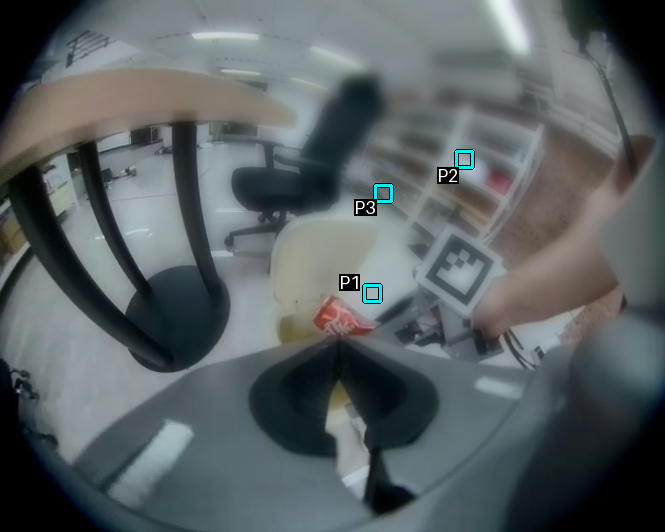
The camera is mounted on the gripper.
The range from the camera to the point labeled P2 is one hundred thirty-five centimetres.
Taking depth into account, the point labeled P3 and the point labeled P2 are one hundred forty-four centimetres apart.
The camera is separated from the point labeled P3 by two hundred sixty-three centimetres.
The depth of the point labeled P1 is ninety-six centimetres.
